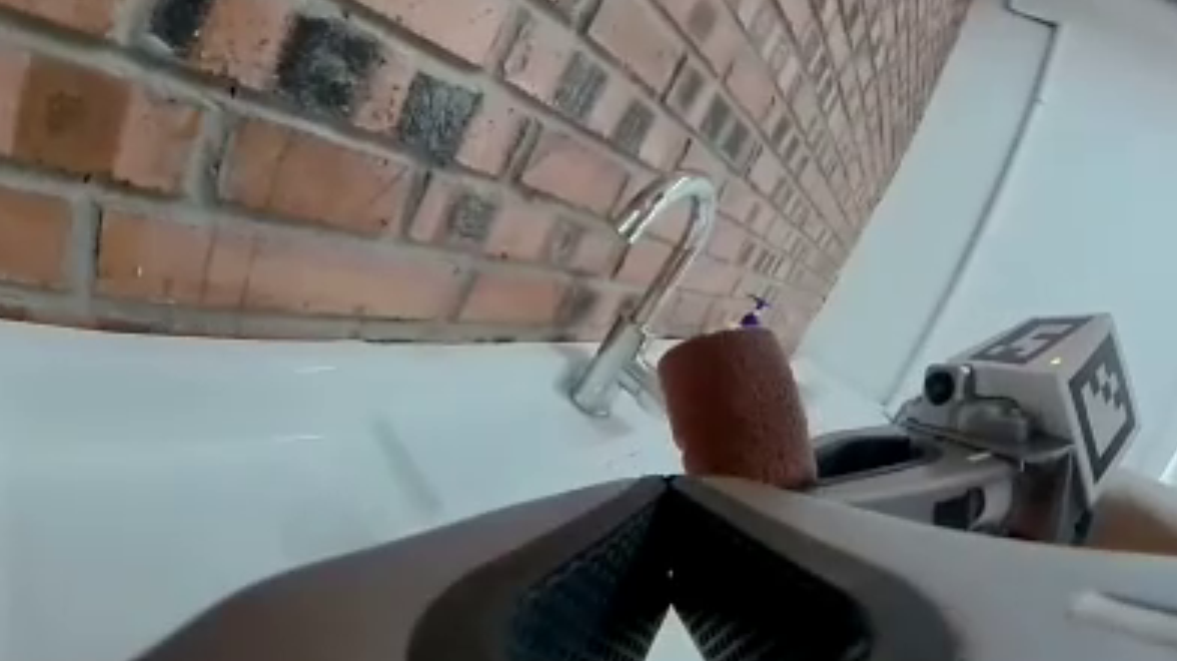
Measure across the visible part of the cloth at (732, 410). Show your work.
True size ≈ 5.2 cm
Opposite edges: (671, 431), (796, 389)
Apparent size = √((796 - 671)² + (431 - 389)²) = 132 px
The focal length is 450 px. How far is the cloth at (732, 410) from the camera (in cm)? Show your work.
Distance = focal length · true size / apparent size = 450 · 5.2 / 132 = 17.7 cm
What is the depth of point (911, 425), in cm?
22.0
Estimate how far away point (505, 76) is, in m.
0.281
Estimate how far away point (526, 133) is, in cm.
31.8
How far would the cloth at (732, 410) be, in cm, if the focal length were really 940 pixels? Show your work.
Distance = focal length · true size / apparent size = 940 · 5.2 / 132 = 37.0 cm
